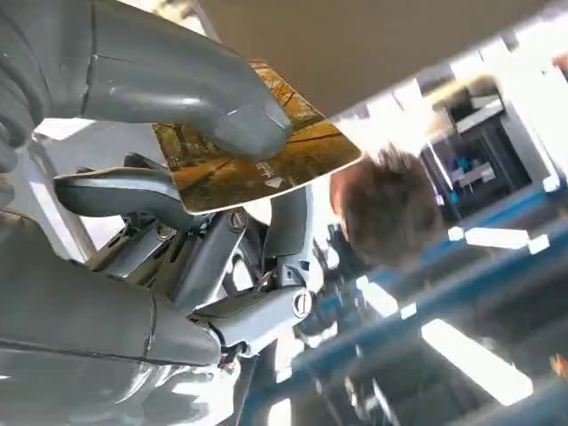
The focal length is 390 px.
Comparing the spot at pixel x=313, y=27 with the spot at pixel x=553, y=398, the object at greater depth is the spot at pixel x=553, y=398.
From the viewpoint of this photo, the spot at pixel x=224, y=27 is 345 millimetres away.
From where the picture was taken, the spot at pixel x=335, y=73 is about 307 millimetres away.
Along the camera's viewing axis, the spot at pixel x=344, y=41 is 317 millimetres out.
